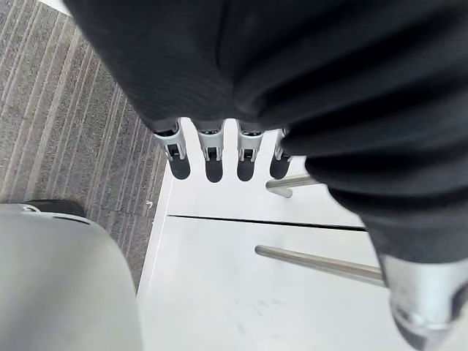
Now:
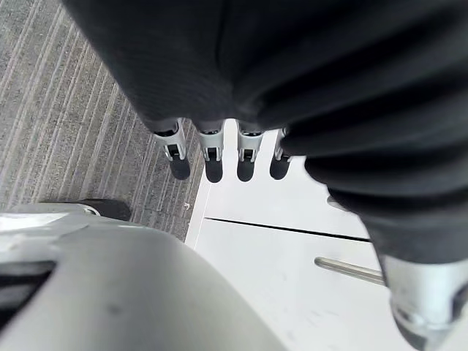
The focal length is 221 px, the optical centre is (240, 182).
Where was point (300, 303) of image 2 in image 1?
[248, 294]
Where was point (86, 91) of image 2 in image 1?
[28, 83]
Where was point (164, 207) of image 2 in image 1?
[123, 206]
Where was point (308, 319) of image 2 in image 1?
[255, 309]
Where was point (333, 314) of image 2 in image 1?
[276, 302]
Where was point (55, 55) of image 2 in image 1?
out of view
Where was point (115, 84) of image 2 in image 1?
[61, 75]
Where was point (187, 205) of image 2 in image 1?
[150, 203]
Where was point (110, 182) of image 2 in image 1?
[59, 181]
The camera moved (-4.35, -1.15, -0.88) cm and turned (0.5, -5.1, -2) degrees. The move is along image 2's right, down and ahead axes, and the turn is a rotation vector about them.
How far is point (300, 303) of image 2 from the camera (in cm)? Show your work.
Same point in image 1: (248, 294)
Lens distortion: small
Without the rotation = (248, 294) rotated by (-0.5, 5.1, 2) degrees = (264, 298)
Shift in x = 264 - 300 = -36 px
Pixels from centre = 264 - 240 = 24 px
Depth = (focal length * move right - pixels from centre * move ahead) / shift = (221 * (-4.35) - 24 * (-0.88)) / (-36) = (-961.35 - (-21.12)) / (-36) = -940.23 / (-36) = 26.1 cm
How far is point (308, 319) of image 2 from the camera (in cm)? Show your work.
Same point in image 1: (255, 309)
Lens distortion: small
Without the rotation = (255, 309) rotated by (-0.5, 5.1, 2) degrees = (270, 314)
Shift in x = 270 - 308 = -38 px
Pixels from centre = 270 - 240 = 30 px
Depth = (focal length * move right - pixels from centre * move ahead) / shift = (221 * (-4.35) - 30 * (-0.88)) / (-38) = (-961.35 - (-26.4)) / (-38) = -934.95 / (-38) = 24.6 cm
